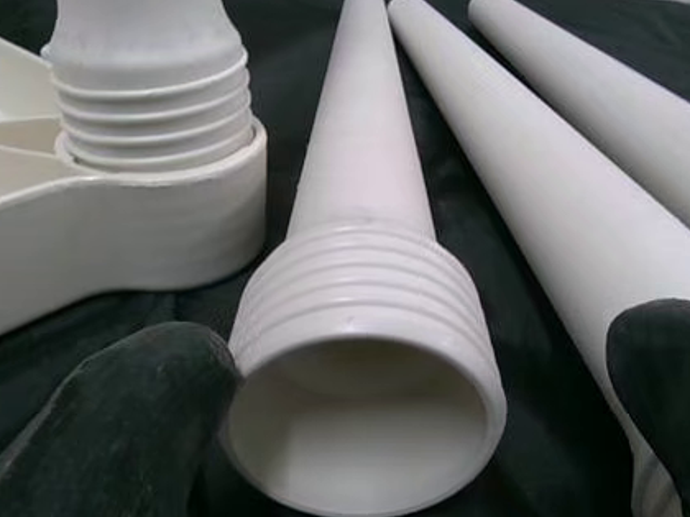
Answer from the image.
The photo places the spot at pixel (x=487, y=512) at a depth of 118mm.
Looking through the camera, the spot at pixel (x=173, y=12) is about 153mm away.
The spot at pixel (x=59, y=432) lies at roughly 64mm from the camera.
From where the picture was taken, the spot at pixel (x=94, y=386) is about 71mm away.
